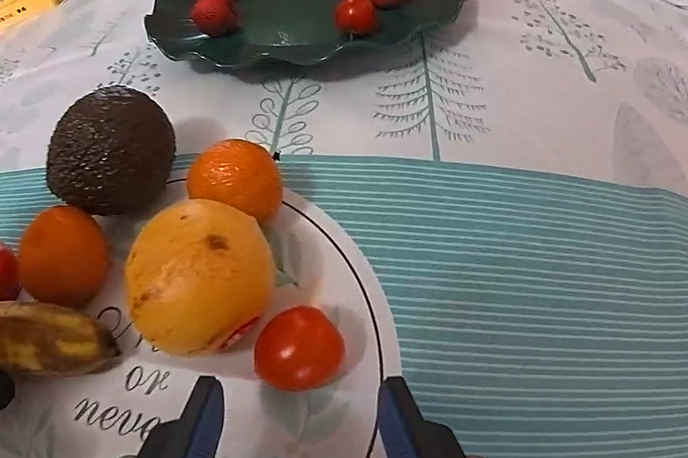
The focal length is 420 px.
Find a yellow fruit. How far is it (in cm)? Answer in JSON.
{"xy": [199, 279], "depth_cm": 12.3}
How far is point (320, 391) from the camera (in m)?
0.147
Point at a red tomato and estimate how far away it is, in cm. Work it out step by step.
Position in the image: (299, 348)
Opposite edges: (267, 384), (331, 320)
Size in the image = sqrt((331 - 267)^2 + (384 - 320)^2) = 91 px
Physical size ≈ 3.0 cm
Distance from the camera = focal length * physical size / size in the image = 420 * 3.0 / 91 = 13.8 cm
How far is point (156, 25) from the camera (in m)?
0.254
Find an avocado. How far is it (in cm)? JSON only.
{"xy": [111, 149], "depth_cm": 15.9}
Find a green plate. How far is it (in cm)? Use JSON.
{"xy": [292, 41], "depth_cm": 24.3}
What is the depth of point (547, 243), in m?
0.159
